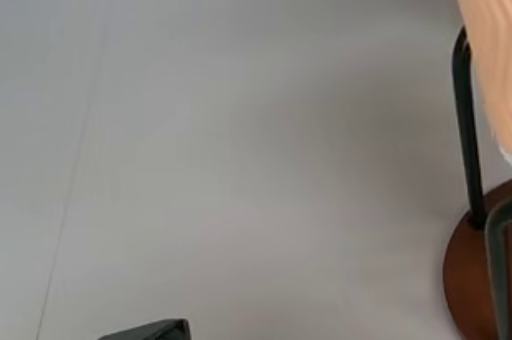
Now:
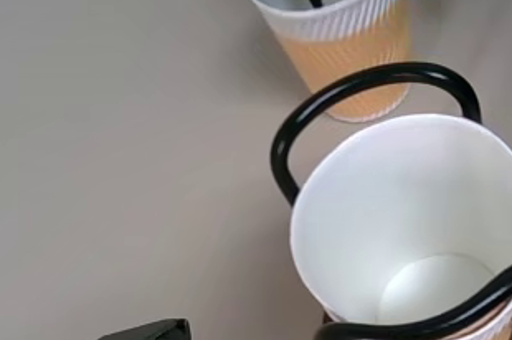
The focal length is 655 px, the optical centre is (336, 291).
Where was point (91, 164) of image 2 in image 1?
[264, 56]
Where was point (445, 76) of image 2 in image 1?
moved
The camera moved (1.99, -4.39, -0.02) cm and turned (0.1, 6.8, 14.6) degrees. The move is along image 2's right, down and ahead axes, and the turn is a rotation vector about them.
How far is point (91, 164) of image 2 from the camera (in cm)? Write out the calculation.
Match in image 1: (264, 56)
Lens distortion: small
With the camera's turn undone = (264, 56) rotated by (-0.1, -6.8, -14.6) degrees = (126, 88)
Shift in y = 88 − 164 = -76 px
Pixels from centre = 88 − 291 = -203 px
Depth = (focal length × move down − pixels from centre × move ahead) / shift = (655 × (-4.39) − (-203) × (-0.02)) / (-76) = (-2875.45 − 4.06) / (-76) = -2879.51 / (-76) = 37.9 cm
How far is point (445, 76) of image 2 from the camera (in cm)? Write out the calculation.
Match in image 1: it moved, so can't triangulate
Estimated depth ≈ 19.8 cm
